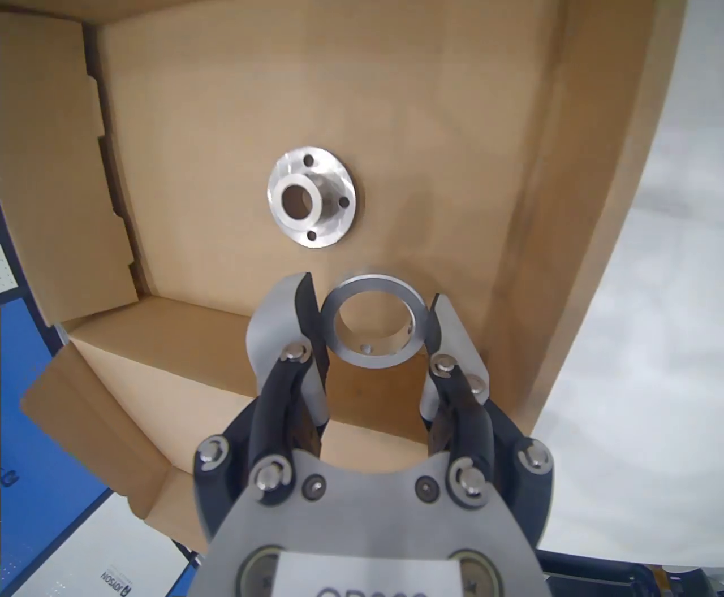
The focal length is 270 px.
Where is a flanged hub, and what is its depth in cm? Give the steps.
Pixel: (315, 222)
Endpoints: (294, 150), (330, 245)
Size in the image = sqrt((330 - 294)^2 + (245 - 150)^2) = 102 px
True size: about 5.7 cm
Depth = focal length * true size / size in the image = 270 * 5.7 / 102 = 15.1 cm
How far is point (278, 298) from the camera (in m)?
0.111
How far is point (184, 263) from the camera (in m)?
0.214
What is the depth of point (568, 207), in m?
0.094
